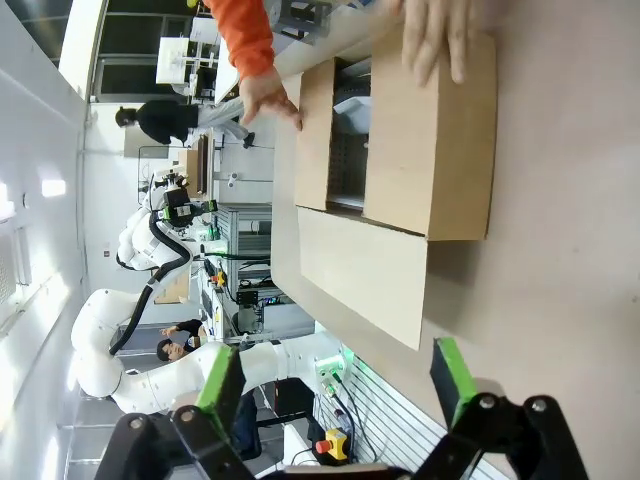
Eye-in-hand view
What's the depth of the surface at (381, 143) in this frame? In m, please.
around 0.451 m
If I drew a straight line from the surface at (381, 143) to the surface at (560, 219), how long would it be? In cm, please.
around 23.9 cm
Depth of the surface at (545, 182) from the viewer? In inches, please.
around 13.2 in
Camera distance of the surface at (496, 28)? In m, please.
around 0.357 m
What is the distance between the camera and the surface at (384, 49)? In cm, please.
around 42.2 cm
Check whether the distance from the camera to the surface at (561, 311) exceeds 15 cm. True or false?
true
